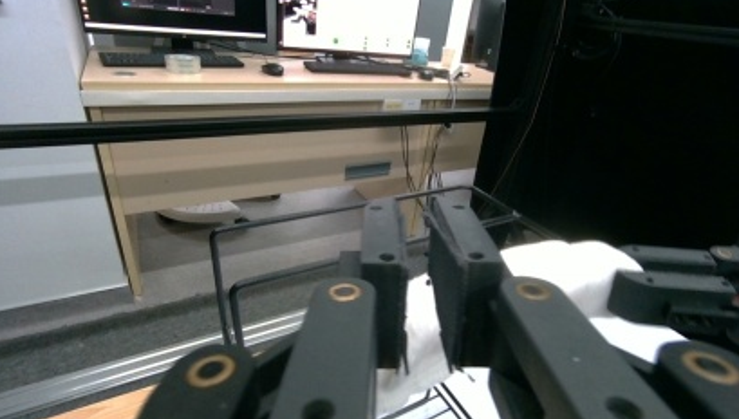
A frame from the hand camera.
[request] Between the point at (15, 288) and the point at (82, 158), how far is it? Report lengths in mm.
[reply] 452mm
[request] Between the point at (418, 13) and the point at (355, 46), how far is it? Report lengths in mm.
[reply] 320mm
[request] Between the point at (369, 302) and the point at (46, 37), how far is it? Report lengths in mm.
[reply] 1242mm
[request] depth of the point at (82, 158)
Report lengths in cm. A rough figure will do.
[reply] 110cm
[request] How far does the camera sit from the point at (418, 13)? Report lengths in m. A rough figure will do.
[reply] 1.71m
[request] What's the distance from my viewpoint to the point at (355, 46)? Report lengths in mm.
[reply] 1673mm
